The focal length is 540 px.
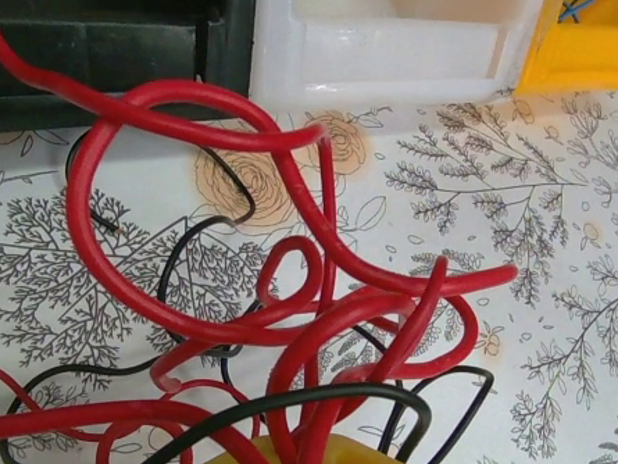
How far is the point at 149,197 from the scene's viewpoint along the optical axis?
0.170 meters

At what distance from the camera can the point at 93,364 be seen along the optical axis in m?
0.142

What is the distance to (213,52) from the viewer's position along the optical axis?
0.487 ft

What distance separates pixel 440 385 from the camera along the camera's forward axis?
19.0 cm

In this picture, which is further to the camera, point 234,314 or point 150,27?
point 234,314

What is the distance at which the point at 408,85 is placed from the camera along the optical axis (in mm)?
193

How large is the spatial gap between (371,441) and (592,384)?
111 millimetres

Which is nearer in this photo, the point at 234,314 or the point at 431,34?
the point at 234,314

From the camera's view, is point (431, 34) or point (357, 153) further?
point (357, 153)

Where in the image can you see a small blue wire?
(583, 0)

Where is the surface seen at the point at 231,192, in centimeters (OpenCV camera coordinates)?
(-2.6, -1.3, 18.3)

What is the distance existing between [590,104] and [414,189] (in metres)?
0.152

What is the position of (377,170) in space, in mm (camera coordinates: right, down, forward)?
(27, -24, 217)

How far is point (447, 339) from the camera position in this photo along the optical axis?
0.653ft

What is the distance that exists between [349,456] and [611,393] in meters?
0.192

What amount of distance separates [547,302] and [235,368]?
14.3 centimetres

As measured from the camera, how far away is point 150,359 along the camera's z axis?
14.9 cm

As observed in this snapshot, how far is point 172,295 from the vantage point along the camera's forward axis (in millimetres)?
160
